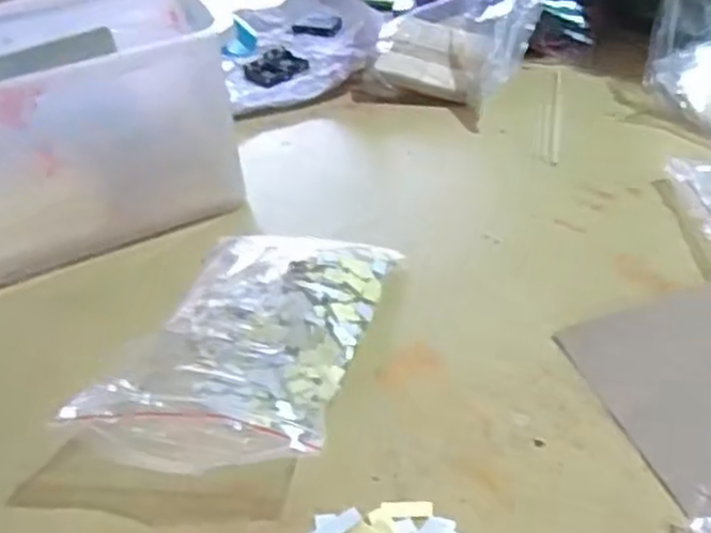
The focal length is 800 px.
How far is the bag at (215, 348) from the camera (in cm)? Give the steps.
Opposite edges: (374, 245), (156, 471)
Physical size ~ 21.2 cm
Size in pixels = sqrt((374 - 156)**2 + (471 - 245)**2) = 314 px
Distance = focal length * physical size / size in pixels = 800 * 21.2 / 314 = 54.0 cm
